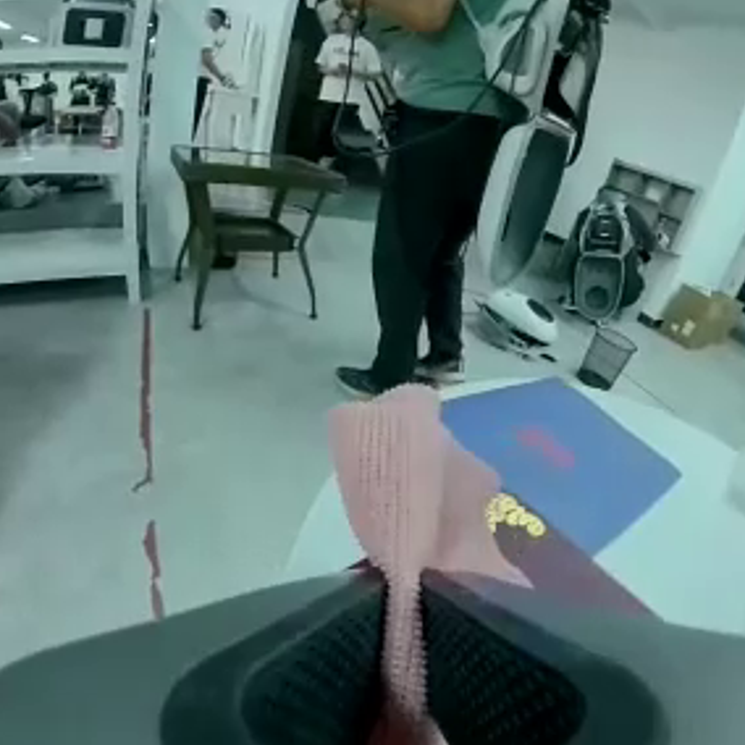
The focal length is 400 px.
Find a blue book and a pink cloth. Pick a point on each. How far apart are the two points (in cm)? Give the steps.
Blue book: pixel (557, 449), depth ≈ 28.0 cm
Pink cloth: pixel (418, 494), depth ≈ 10.9 cm
Offset in the image plane ≈ 11.6 cm
Depth offset = 28.0 - 10.9 = 17.1 cm
Straight-line distance = √(offset in the image plane² + depth offset²) = √(11.6² + 17.1²) = 20.7 cm
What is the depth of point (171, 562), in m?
0.724
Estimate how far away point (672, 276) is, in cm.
285.9
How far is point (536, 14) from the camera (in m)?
0.646
